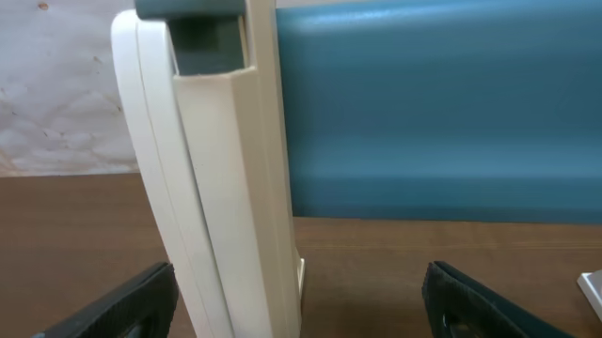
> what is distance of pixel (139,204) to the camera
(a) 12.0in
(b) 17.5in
(b) 17.5in
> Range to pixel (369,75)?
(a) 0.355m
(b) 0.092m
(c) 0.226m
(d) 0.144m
(b) 0.092m
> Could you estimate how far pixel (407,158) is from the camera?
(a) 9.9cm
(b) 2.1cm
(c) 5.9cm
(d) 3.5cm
(a) 9.9cm
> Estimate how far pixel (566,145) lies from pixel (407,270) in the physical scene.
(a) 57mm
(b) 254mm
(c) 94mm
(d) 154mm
(b) 254mm
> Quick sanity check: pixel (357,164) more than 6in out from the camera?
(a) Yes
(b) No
(b) No
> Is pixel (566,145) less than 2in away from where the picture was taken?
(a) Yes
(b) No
(b) No
